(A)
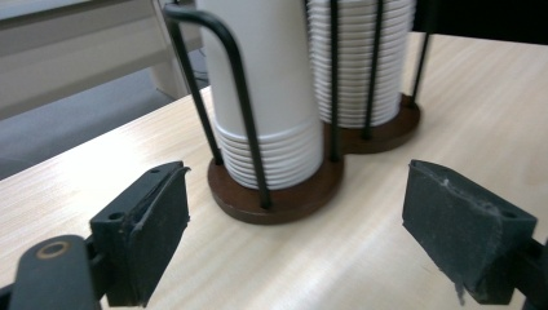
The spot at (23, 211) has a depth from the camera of 9 inches.
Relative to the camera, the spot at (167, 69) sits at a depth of 61 inches.
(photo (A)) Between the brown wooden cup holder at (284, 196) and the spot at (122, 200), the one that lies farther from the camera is the brown wooden cup holder at (284, 196).
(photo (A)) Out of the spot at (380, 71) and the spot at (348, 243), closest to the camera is the spot at (348, 243).
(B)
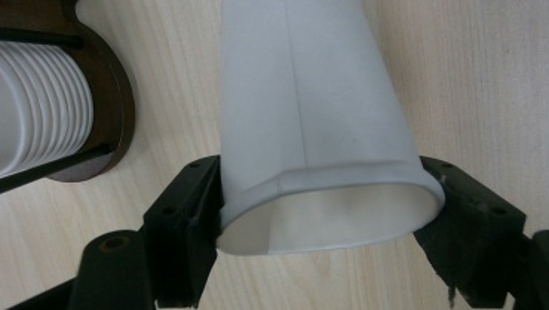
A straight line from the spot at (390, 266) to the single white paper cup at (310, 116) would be 7 inches long.
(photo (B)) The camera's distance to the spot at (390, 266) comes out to 8 inches.
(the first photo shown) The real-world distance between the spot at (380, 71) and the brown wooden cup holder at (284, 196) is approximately 5 inches.
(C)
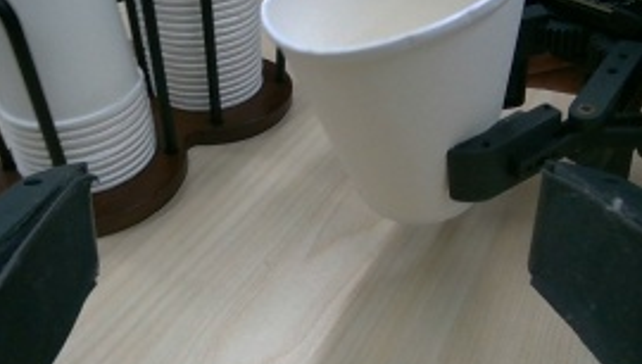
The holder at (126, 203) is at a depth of 10 inches.
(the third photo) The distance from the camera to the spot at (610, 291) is 3 inches.
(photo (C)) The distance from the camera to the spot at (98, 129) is 9 inches.
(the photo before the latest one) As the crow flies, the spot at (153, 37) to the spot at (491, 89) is 7 inches.
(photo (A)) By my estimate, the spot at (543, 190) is 7 inches from the camera.
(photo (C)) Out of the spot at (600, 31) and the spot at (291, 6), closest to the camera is the spot at (291, 6).
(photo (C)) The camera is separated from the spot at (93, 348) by 8 inches.
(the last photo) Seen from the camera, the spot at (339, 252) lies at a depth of 10 inches.
